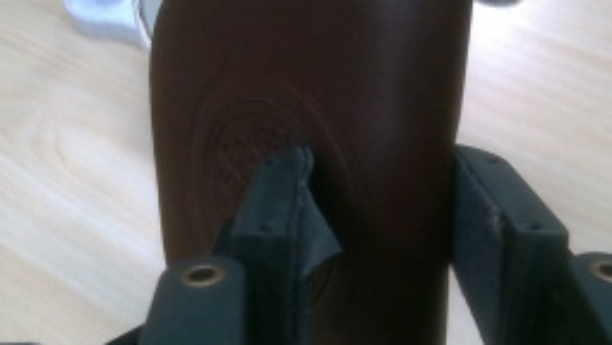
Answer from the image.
In terms of distance from the camera, by what margin does the point at x=15, y=164 exceed the brown leather pouch @ x=303, y=46?
(A) 13 inches
(B) 34 inches
(C) 8 inches
(D) 21 inches
C
Depth to the point at x=346, y=269, please.
(A) 2 inches
(B) 8 inches
(C) 4 inches
C
In the actual world, the point at x=346, y=269 is how far from the point at x=466, y=171?
(A) 1 inch
(B) 2 inches
A
